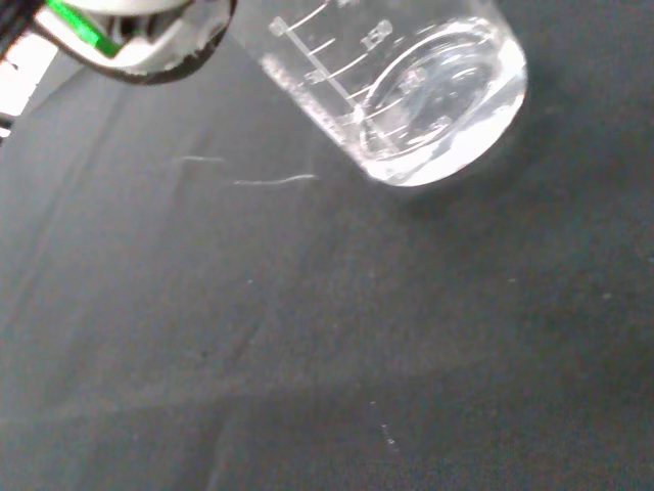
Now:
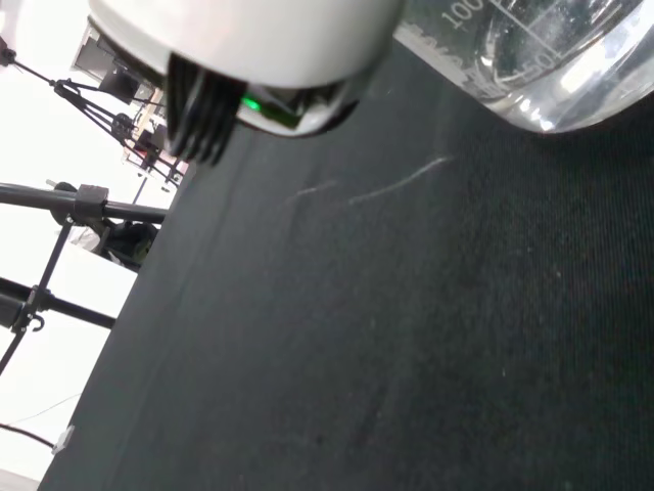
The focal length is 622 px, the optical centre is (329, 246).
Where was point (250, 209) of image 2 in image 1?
[131, 154]
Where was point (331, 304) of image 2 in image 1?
[216, 260]
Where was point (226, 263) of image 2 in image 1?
[104, 199]
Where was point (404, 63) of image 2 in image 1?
hidden
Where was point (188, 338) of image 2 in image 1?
[63, 259]
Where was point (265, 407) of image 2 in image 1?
[154, 328]
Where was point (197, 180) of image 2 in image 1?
[57, 98]
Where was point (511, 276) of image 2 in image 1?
[345, 270]
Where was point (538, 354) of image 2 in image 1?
[352, 318]
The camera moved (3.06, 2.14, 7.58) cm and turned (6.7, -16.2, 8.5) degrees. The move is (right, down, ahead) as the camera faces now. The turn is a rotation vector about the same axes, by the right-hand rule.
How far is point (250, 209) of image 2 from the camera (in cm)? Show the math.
Same point in image 1: (131, 154)
Lens distortion: small
With the camera's turn undone = (131, 154) rotated by (-6.7, 16.2, -8.5) degrees = (308, 246)
Parallax in x = 308 - 250 = 58 px
Pixels from centre = 308 - 329 = -21 px
Depth = (focal length * move right - pixels from centre * move ahead) / parallax = (622 * 3.06 - (-21) * 7.58) / 58 = (1903.32 - (-159.18)) / 58 = 2062.5 / 58 = 35.6 cm
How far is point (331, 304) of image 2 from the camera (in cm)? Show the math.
Same point in image 1: (216, 260)
Lens distortion: small
With the camera's turn undone = (216, 260) rotated by (-6.7, 16.2, -8.5) degrees = (401, 337)
Parallax in x = 401 - 331 = 70 px
Pixels from centre = 401 - 329 = 72 px
Depth = (focal length * move right - pixels from centre * move ahead) / parallax = (622 * 3.06 - 72 * 7.58) / 70 = (1903.32 - 545.76) / 70 = 1357.56 / 70 = 19.4 cm
